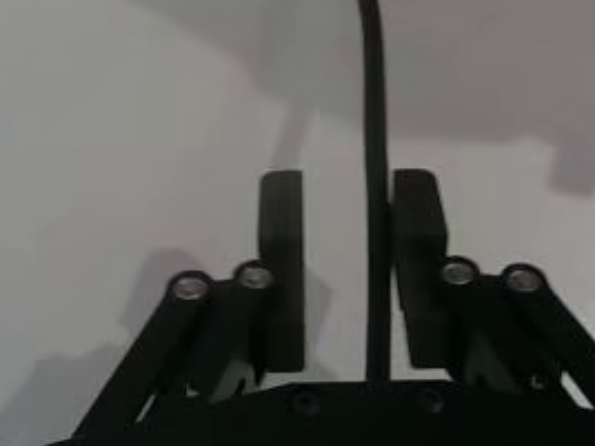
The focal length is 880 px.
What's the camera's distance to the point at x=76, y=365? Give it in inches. 7.6 in
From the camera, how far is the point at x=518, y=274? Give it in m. 0.156 m
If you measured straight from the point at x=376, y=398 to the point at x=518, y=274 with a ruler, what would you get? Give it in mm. 48 mm
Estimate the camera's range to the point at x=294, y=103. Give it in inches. 8.7 in
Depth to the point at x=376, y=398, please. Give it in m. 0.120 m
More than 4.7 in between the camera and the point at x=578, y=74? yes
